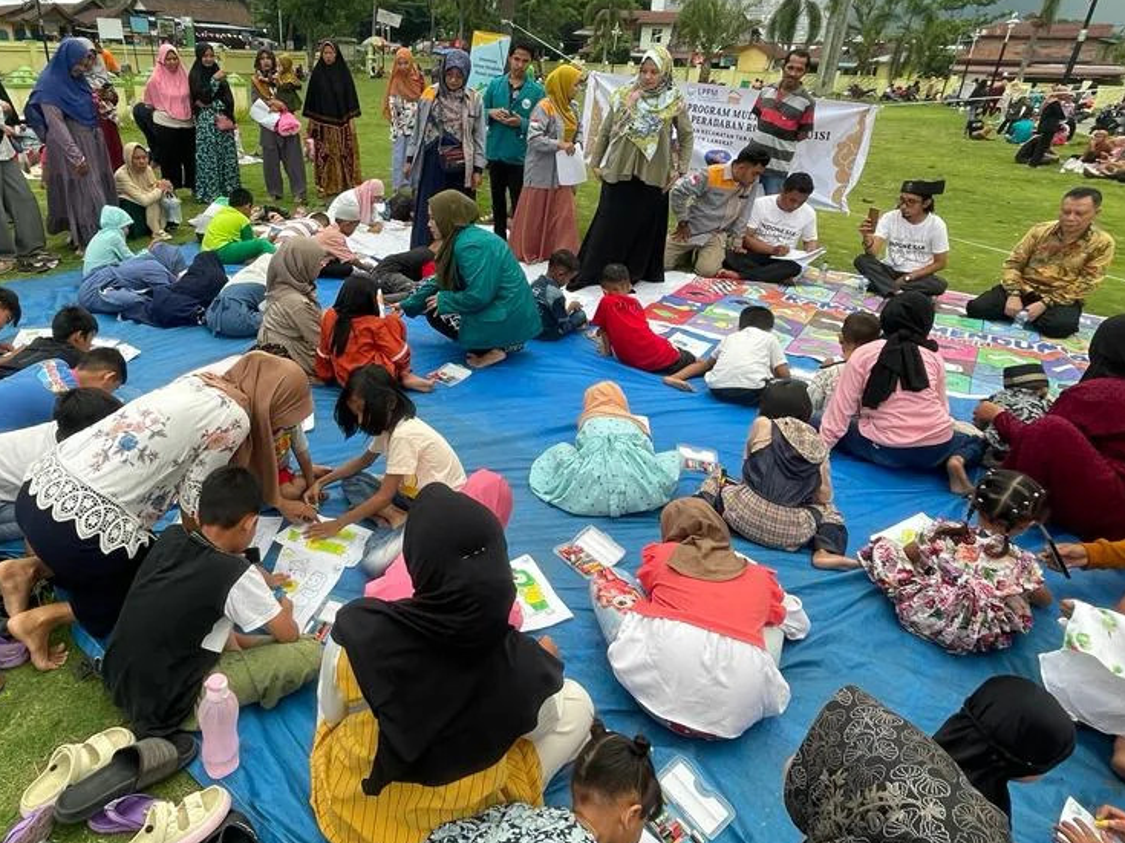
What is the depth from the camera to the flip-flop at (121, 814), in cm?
222.7
